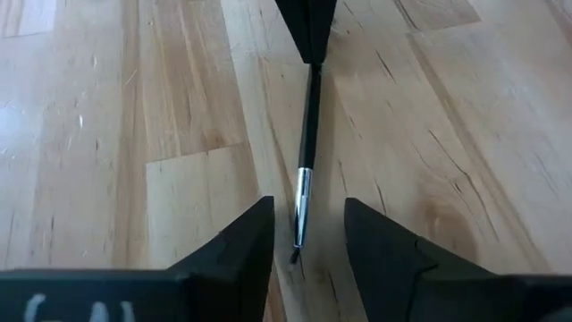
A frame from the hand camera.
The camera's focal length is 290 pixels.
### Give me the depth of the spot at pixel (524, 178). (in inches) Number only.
4.6

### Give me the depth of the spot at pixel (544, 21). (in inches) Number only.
5.8

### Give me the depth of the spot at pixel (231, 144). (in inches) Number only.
4.8

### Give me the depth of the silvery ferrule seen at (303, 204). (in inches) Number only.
4.3

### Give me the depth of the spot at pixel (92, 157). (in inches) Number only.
4.7

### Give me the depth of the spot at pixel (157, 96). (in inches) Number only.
5.2

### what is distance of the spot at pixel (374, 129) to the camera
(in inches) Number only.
4.9

